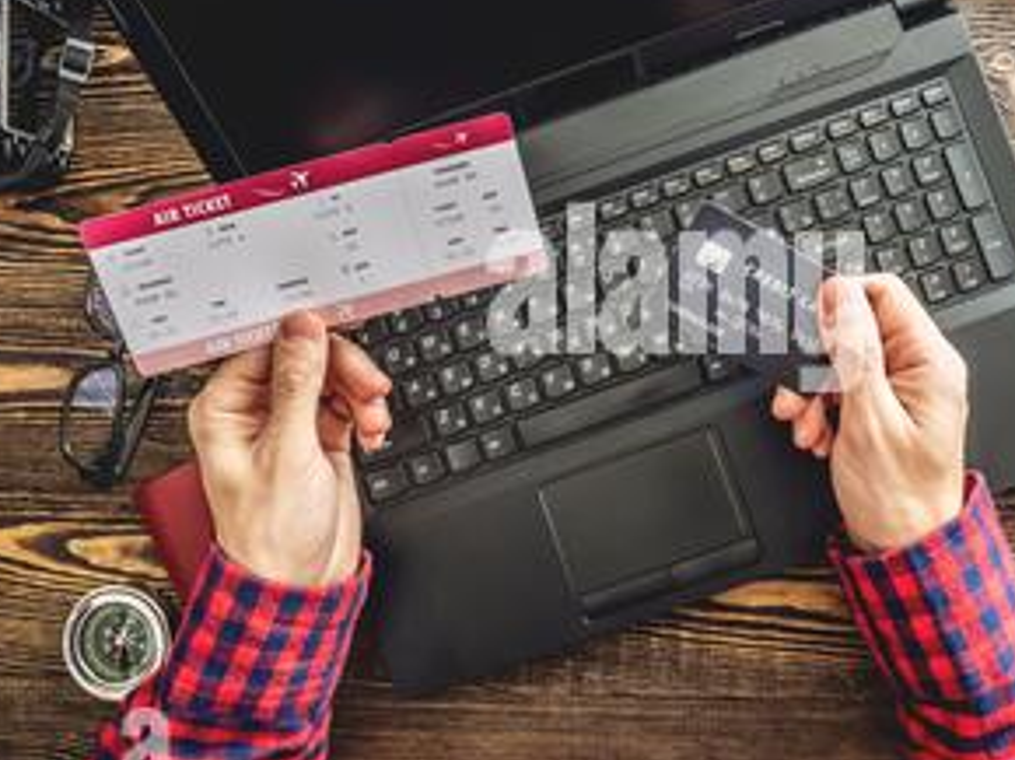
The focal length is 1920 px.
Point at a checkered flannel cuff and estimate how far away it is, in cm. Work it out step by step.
Location: (260, 649)
Edge pixels: (159, 688), (362, 607)
Size in the image = √((362 - 159)² + (688 - 607)²) = 219 px
Physical size ≈ 10.5 cm
Distance from the camera = focal length · physical size / size in the image = 1920 · 10.5 / 219 = 92.1 cm
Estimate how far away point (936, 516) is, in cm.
91.3
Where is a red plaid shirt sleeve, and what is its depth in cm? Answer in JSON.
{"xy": [981, 684], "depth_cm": 91.3}
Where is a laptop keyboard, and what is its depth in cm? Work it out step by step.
Location: (764, 187)
Edge pixels: (365, 460), (974, 152)
Size in the image = √((974 - 365)² + (460 - 152)²) = 682 px
Physical size ≈ 33.7 cm
Distance from the camera = focal length · physical size / size in the image = 1920 · 33.7 / 682 = 94.9 cm
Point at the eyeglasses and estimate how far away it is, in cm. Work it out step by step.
Location: (106, 404)
Edge pixels: (99, 285), (103, 485)
Size in the image = √((103 - 99)² + (485 - 285)²) = 200 px
Physical size ≈ 10.4 cm
Distance from the camera = focal length · physical size / size in the image = 1920 · 10.4 / 200 = 99.8 cm
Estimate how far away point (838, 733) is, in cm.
98.5
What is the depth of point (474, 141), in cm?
85.5
